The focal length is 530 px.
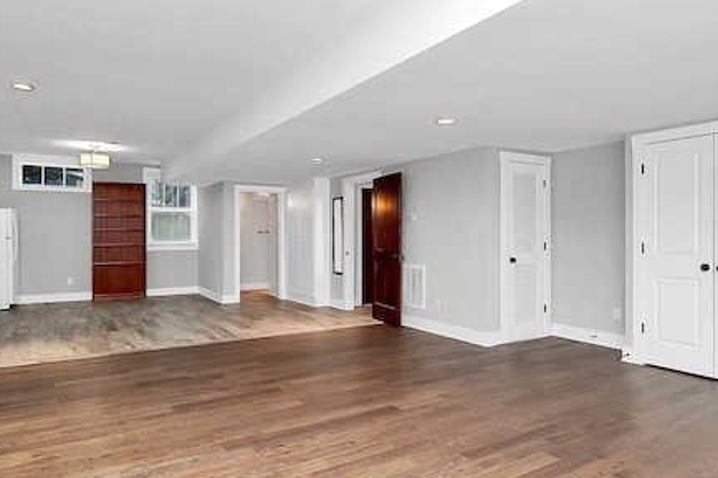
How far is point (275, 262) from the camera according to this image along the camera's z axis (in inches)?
412

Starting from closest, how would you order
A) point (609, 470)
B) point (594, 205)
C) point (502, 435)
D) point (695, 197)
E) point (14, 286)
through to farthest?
1. point (609, 470)
2. point (502, 435)
3. point (695, 197)
4. point (594, 205)
5. point (14, 286)

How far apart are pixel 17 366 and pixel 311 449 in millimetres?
3461

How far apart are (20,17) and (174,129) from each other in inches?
133

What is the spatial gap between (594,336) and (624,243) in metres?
1.07

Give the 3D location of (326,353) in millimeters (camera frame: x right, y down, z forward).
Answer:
(-311, 1149, 5365)

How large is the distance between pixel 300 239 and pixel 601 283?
17.3 ft

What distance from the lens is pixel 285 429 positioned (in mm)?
3275

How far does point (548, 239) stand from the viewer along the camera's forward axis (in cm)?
598

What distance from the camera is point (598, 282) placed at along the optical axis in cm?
549

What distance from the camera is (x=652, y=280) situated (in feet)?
15.2

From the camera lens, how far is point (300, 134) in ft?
16.4

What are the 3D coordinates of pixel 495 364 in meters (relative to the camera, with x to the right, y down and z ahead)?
(1.25, 1.14, 4.73)

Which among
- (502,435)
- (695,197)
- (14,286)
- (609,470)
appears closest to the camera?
(609,470)

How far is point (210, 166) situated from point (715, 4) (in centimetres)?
635

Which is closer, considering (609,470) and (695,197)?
(609,470)

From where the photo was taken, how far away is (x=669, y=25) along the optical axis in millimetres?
2320

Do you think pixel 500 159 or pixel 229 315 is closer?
pixel 500 159

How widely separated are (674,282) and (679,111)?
1504mm

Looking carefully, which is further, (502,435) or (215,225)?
(215,225)

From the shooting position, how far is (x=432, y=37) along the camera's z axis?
103 inches

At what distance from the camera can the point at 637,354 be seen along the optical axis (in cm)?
473

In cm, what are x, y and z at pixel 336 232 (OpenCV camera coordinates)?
(-35, -11, 894)
